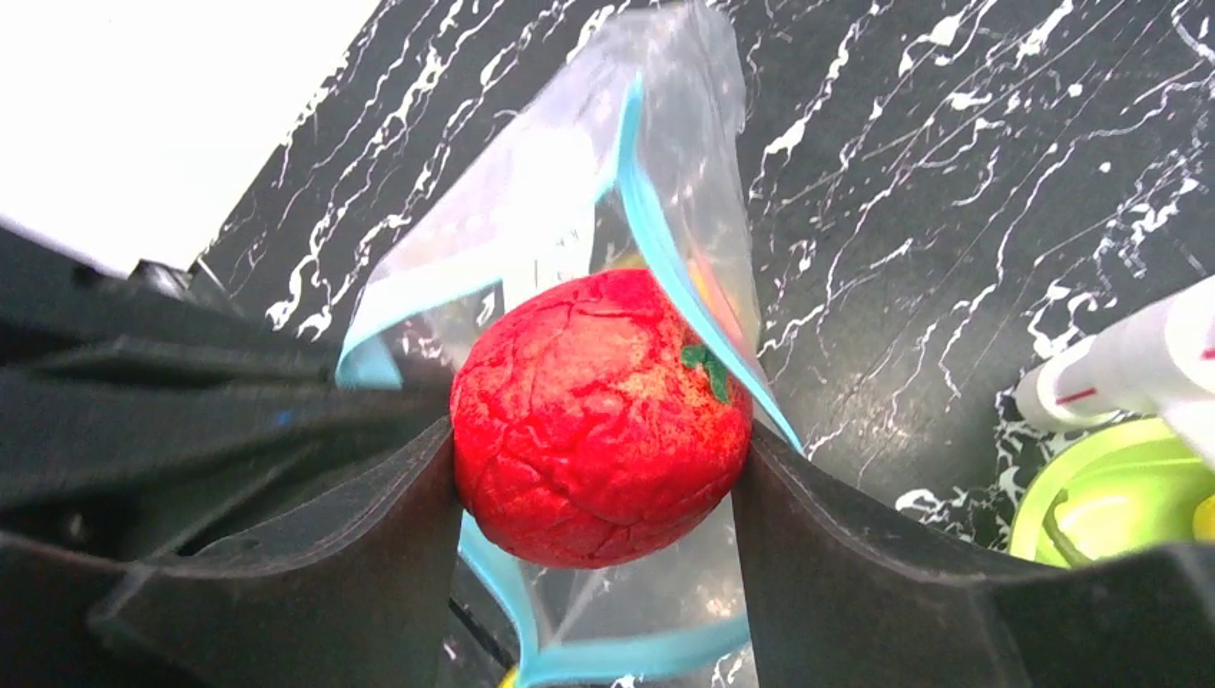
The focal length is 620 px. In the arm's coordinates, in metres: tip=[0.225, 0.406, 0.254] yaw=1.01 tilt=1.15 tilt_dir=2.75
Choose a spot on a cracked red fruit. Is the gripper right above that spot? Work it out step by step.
Cracked red fruit: pixel (601, 437)
Spot straight below the gripper: (600, 429)
Offset right in the picture ≈ 0.013 m
Offset up in the picture ≈ -0.006 m
Picture right, in the arm's axes = (cos(yaw), sin(yaw)) = (cos(1.01), sin(1.01)) = (0.532, 0.847)
Picture up, in the arm's axes = (-sin(yaw), cos(yaw)) = (-0.847, 0.532)
Move = offset right × picture right + offset up × picture up = 0.013 × (0.532, 0.847) + (-0.006) × (-0.847, 0.532) = (0.012, 0.008) m
Target = tip + move = (0.225, 0.406) + (0.012, 0.008) = (0.237, 0.414) m
Length of the move = √(0.012² + 0.008²) = 0.014 m
Lined up (within 0.02 m)? 0.014 < 0.02, so yes
